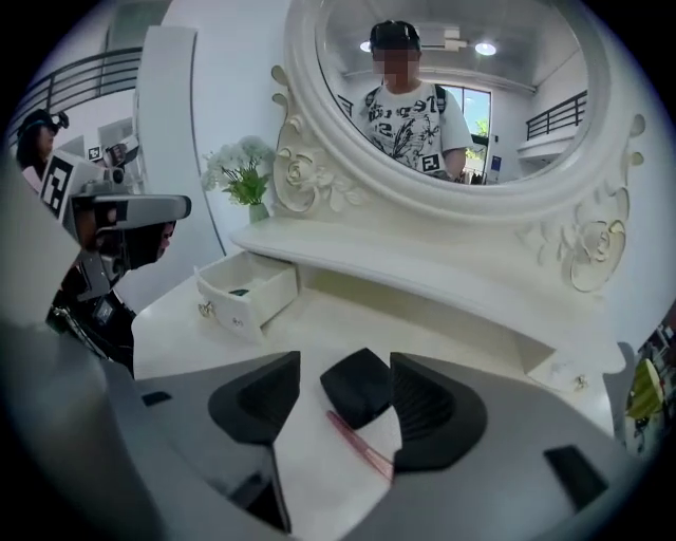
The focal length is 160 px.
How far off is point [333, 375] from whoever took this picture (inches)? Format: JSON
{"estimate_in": 5.9}

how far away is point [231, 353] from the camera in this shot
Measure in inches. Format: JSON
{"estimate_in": 7.3}

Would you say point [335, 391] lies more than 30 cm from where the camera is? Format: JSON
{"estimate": false}

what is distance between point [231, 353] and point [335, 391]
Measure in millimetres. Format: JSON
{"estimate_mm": 154}

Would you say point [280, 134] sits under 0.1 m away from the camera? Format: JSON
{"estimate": false}

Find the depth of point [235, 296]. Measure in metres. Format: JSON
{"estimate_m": 0.169}

